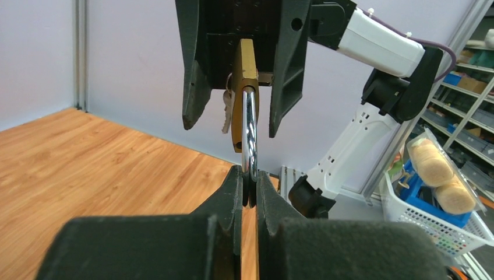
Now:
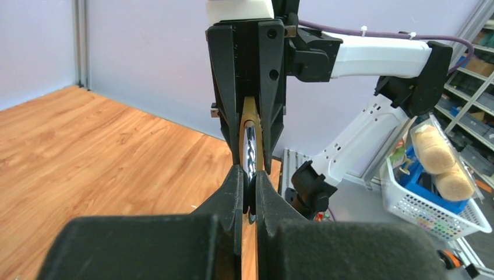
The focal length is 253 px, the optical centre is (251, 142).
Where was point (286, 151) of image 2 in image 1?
[284, 169]
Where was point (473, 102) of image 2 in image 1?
[468, 119]
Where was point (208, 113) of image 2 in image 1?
[205, 130]
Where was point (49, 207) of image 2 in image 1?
[39, 228]
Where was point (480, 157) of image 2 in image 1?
[481, 173]
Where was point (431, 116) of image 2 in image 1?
[426, 129]
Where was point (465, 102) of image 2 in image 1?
[461, 119]
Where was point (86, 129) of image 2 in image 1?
[82, 149]
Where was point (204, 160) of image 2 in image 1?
[201, 178]
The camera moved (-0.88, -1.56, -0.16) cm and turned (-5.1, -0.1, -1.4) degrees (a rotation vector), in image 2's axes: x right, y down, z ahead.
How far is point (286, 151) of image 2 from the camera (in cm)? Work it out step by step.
Match in image 1: (284, 169)
Lens distortion: small
Corrected for the turn = (284, 169) rotated by (5.1, 0.1, 1.4) degrees = (284, 147)
Shift in y = 147 - 151 = -4 px, too small to triangulate
Depth by eye: about 86.2 cm
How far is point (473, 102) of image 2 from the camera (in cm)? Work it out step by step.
Match in image 1: (468, 119)
Lens distortion: small
Corrected for the turn = (468, 119) rotated by (5.1, 0.1, 1.4) degrees = (472, 101)
Shift in x = 472 - 473 = -1 px, too small to triangulate
Depth by eye: about 409.0 cm
